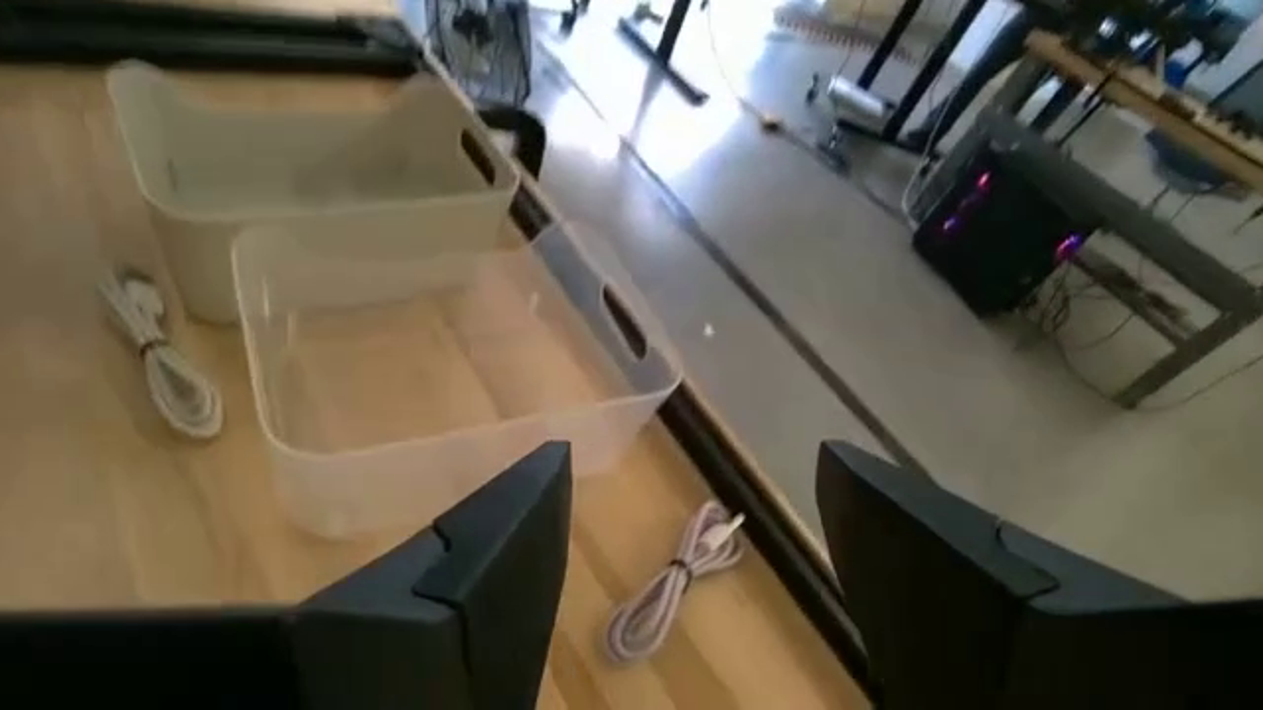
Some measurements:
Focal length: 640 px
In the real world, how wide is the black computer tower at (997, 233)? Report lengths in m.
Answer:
0.482 meters
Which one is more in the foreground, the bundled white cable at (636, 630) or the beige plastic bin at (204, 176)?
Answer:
The bundled white cable
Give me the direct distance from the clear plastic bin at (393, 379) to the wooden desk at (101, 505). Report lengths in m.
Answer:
0.140 meters
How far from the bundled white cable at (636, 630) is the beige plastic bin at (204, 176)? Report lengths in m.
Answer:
0.382 meters
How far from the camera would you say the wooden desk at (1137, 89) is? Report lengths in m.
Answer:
2.310 meters
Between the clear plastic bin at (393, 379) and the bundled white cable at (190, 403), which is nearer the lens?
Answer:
The bundled white cable
